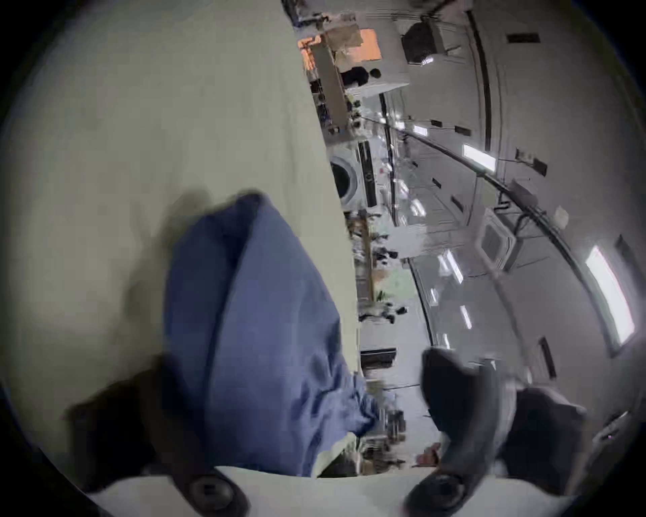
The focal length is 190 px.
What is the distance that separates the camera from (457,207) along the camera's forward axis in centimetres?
666.4

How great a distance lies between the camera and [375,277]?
2909mm

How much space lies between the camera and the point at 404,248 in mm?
7011

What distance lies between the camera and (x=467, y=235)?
6.243 meters

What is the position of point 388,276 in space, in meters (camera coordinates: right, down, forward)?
(2.038, 0.553, 5.742)

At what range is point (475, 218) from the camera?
18.022 ft

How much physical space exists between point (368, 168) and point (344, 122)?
1.305 ft

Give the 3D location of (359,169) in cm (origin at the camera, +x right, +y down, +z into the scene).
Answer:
(27.5, -68.1, 134.4)

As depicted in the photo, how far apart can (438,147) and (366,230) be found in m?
5.587

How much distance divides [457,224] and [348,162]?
7.392 metres

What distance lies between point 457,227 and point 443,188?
227.2 cm

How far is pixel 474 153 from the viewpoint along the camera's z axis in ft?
9.189

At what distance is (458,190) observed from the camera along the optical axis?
6.261 metres

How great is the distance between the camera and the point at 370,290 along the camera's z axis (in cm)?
230.0

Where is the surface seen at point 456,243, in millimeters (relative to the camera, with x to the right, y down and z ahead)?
(5408, -649, 6584)

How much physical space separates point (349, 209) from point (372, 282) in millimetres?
1006

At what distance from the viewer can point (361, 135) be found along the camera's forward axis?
125.7 cm
